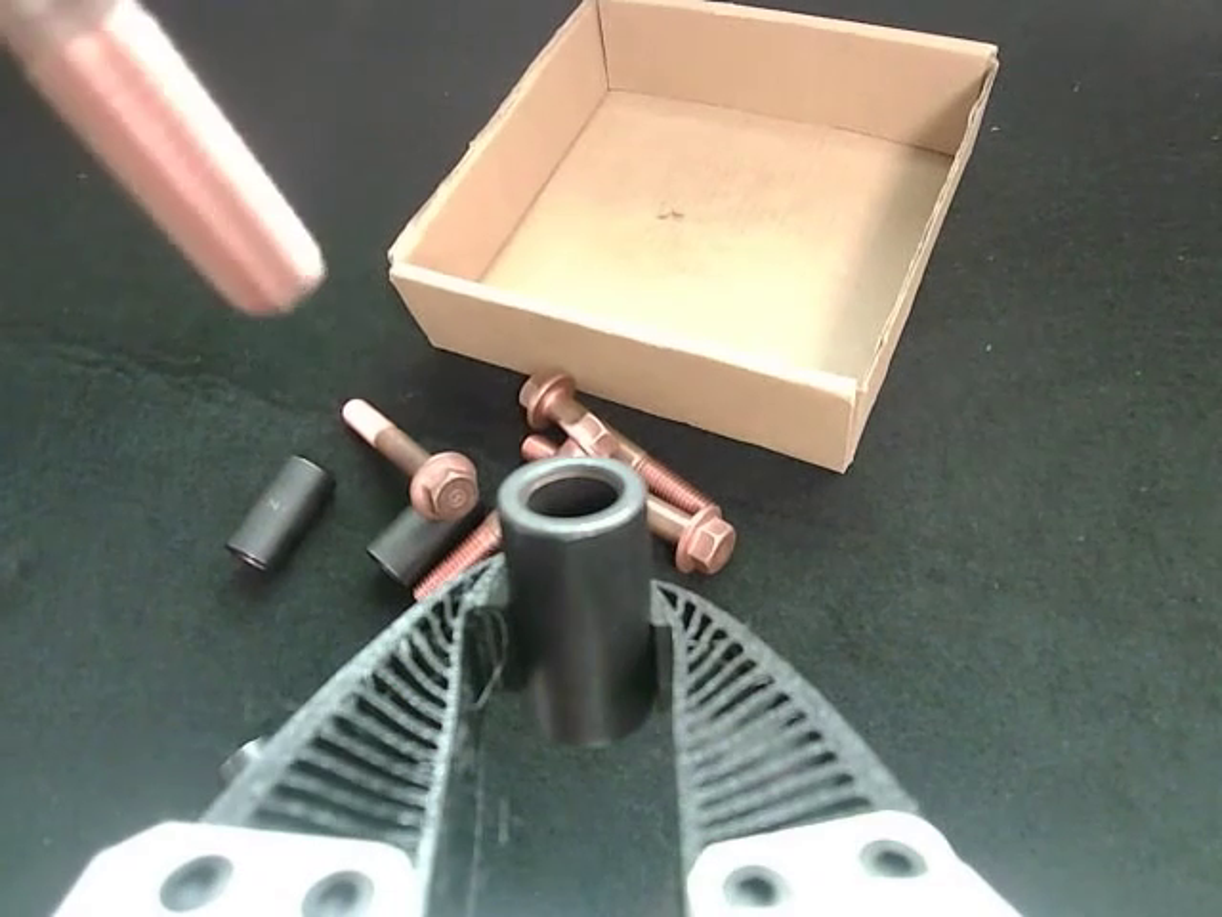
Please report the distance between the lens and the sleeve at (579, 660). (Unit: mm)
118 millimeters.
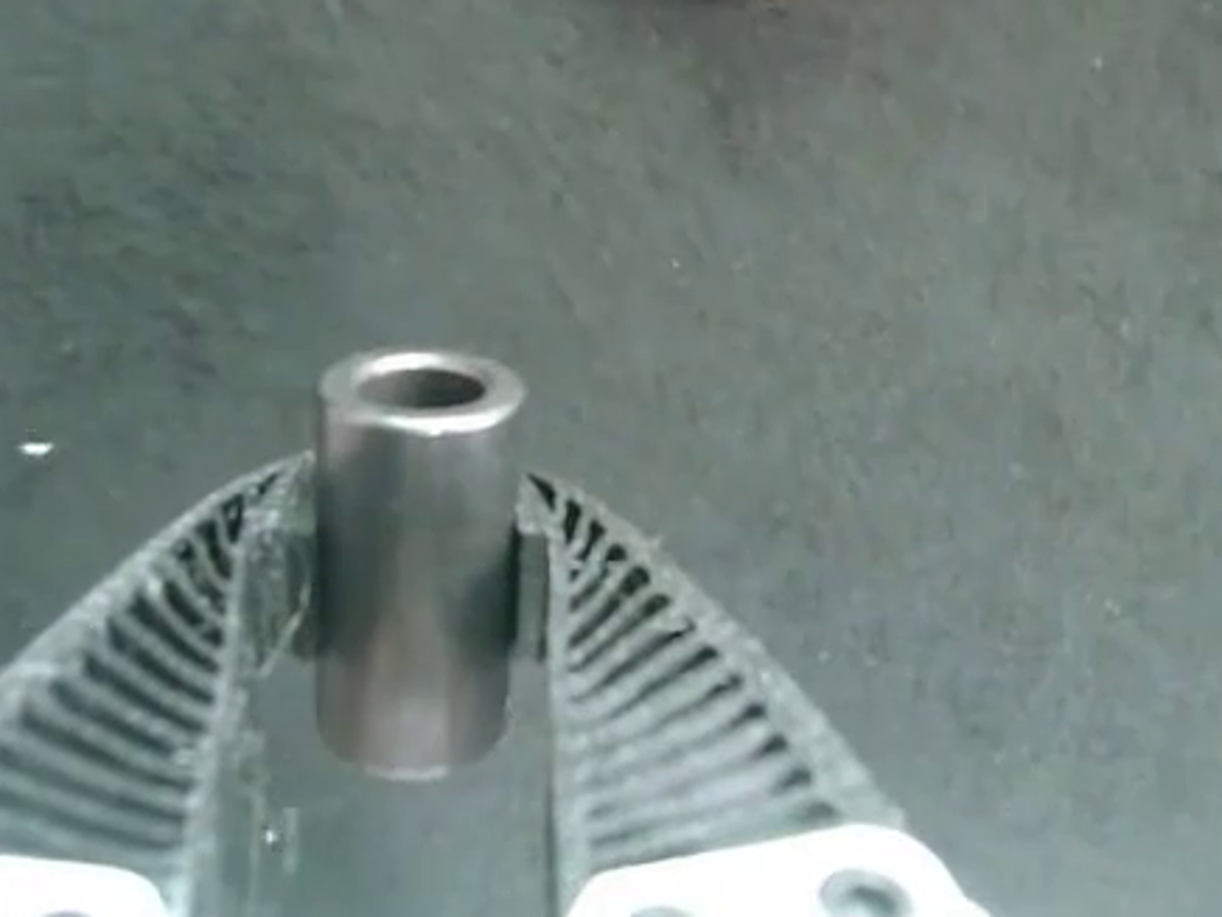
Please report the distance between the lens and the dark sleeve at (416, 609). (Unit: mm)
118 millimeters.
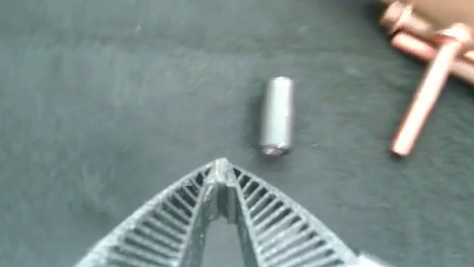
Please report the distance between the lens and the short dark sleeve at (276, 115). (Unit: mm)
182 millimeters.
